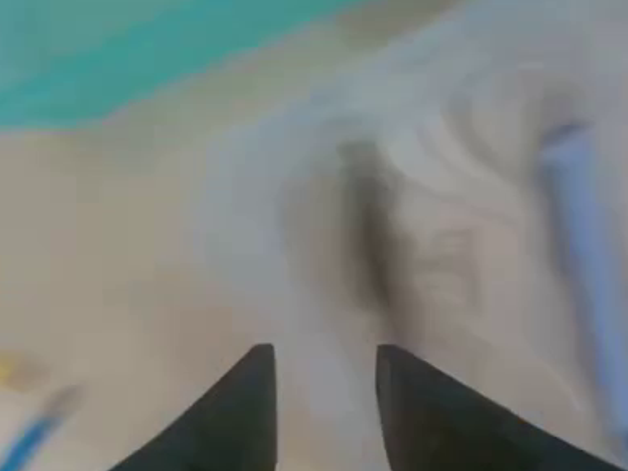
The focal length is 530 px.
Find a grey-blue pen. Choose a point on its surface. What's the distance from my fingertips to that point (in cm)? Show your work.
Where the fingertips would meet: pixel (335, 379), depth ~ 10.9 cm
Grey-blue pen: pixel (567, 156), depth ~ 19.1 cm
Ahead = object depth - fingertip depth = 19.1 - 10.9 = 8.2 cm
Right of the fingertips ~ 9.3 cm
Down from the fingertips ~ -6.7 cm
Distance = sqrt(ahead**2 + right**2 + down**2) = sqrt(8.2**2 + 9.3**2 + (-6.7)**2) = 14.1 cm
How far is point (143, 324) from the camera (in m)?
0.218
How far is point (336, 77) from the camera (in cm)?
19.5
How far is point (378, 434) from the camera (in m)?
0.214
